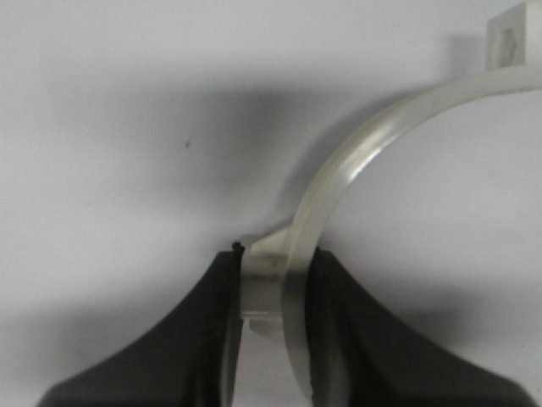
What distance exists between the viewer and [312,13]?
0.430 ft

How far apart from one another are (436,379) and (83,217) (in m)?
0.105

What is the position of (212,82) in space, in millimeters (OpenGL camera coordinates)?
(-18, 31, -129)

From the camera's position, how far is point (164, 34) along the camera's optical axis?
0.125 m

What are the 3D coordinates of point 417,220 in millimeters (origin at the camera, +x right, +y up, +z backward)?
(50, -12, -143)

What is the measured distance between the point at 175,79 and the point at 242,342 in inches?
3.43

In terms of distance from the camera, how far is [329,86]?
13.4 centimetres

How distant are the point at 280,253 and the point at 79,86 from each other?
77mm

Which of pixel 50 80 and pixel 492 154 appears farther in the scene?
pixel 492 154

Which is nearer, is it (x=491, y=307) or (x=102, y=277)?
(x=102, y=277)

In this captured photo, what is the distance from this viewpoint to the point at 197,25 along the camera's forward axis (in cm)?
12.6

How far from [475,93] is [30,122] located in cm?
12.6

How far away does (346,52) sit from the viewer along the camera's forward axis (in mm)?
133

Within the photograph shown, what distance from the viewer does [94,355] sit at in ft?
0.428

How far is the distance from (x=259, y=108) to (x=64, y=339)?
9.3 centimetres

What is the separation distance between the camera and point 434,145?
141 millimetres

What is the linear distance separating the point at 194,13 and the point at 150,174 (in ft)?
0.165

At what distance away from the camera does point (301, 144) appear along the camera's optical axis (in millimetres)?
134

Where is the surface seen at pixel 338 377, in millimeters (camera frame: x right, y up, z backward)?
(13, -38, -83)

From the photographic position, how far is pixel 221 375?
0.086 metres
